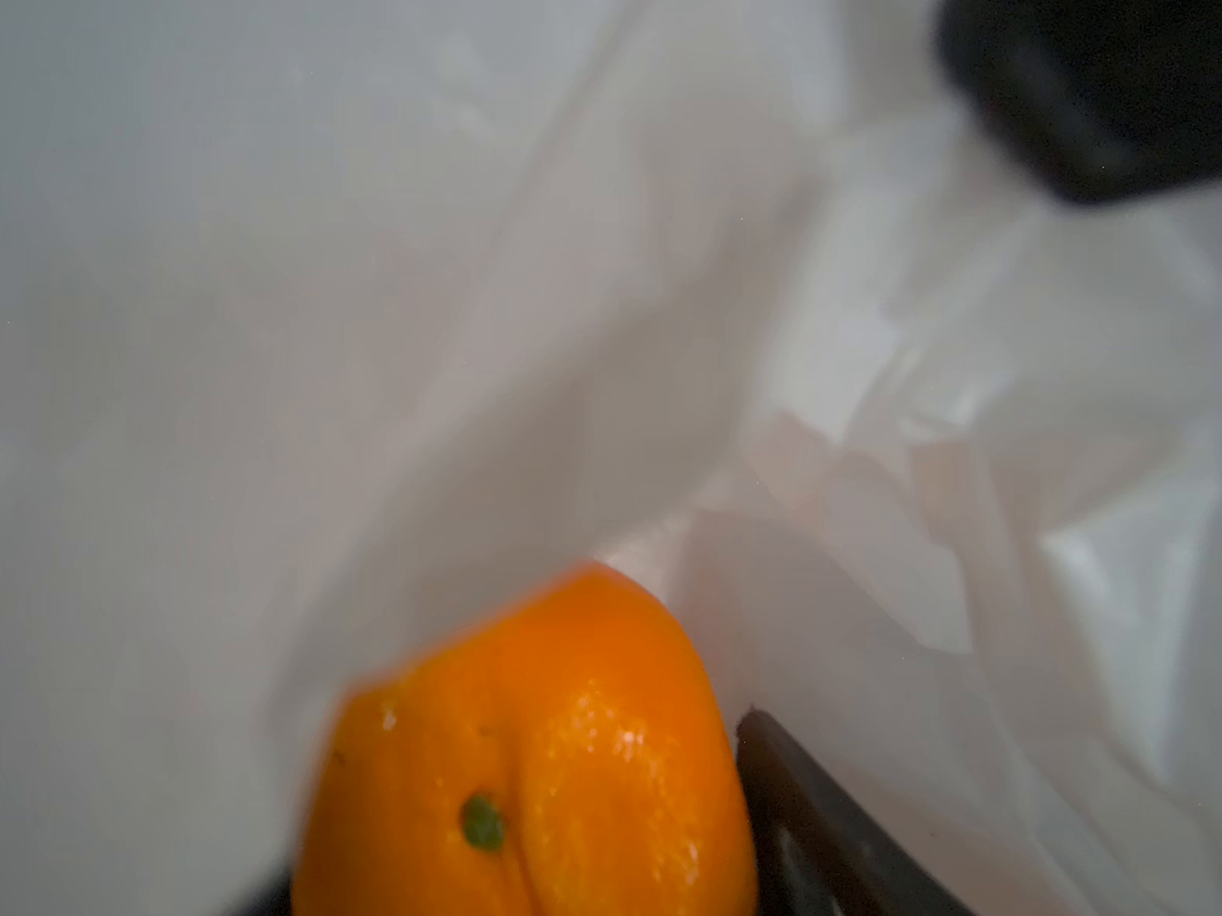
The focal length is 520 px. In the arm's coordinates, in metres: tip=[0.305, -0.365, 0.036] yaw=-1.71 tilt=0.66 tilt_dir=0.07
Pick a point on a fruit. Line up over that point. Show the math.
Fruit: pixel (532, 785)
Spot straight below the gripper: (533, 750)
Error right in the picture ≈ 0.004 m
Error up in the picture ≈ 0.004 m
Picture right, in the arm's axes = (cos(yaw), sin(yaw)) = (cos(-1.71), sin(-1.71)) = (-0.139, -0.990)
Picture up, in the arm's axes = (-sin(yaw), cos(yaw)) = (0.990, -0.139)
Move = error right × picture right + error up × picture up = 0.004 × (-0.139, -0.990) + 0.004 × (0.990, -0.139) = (0.003, -0.005) m
New position = tip + move = (0.305, -0.365) + (0.003, -0.005) = (0.308, -0.370) m
Length of the move = √(0.003² + (-0.005)²) = 0.006 m
Already lined up (within 0.02 m)? 0.006 < 0.02, so yes
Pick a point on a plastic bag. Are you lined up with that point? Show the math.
Plastic bag: pixel (295, 313)
Spot straight below the gripper: (533, 750)
Error right in the picture ≈ -0.070 m
Error up in the picture ≈ 0.094 m
Picture right, in the arm's axes = (cos(yaw), sin(yaw)) = (cos(-1.71), sin(-1.71)) = (-0.139, -0.990)
Picture up, in the arm's axes = (-sin(yaw), cos(yaw)) = (0.990, -0.139)
Move = error right × picture right + error up × picture up = -0.070 × (-0.139, -0.990) + 0.094 × (0.990, -0.139) = (0.103, 0.056) m
New position = tip + move = (0.305, -0.365) + (0.103, 0.056) = (0.408, -0.309) m
Length of the move = √(0.103² + 0.056²) = 0.117 m
Lined up (within 0.02 m)? 0.117 ≥ 0.02, so no
